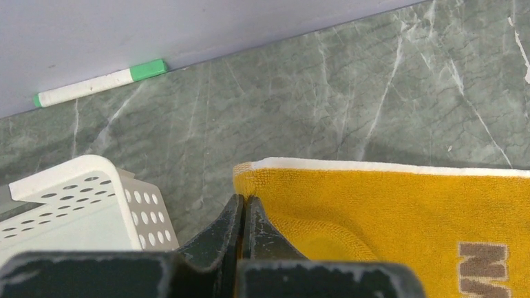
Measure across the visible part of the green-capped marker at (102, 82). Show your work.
Real size ≈ 12.5 cm
Opposite edges: (33, 102), (166, 65)
Apparent size = √((166 − 33)² + (102 − 65)²) = 138 px
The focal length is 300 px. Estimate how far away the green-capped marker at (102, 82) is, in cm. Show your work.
Distance = focal length × real size / apparent size = 300 × 12.5 / 138 = 27.2 cm
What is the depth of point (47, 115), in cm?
26.9
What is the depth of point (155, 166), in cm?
25.6
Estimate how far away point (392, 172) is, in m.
0.223
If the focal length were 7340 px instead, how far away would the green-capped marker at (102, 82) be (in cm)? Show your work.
Distance = focal length × real size / apparent size = 7340 × 12.5 / 138 = 664.9 cm
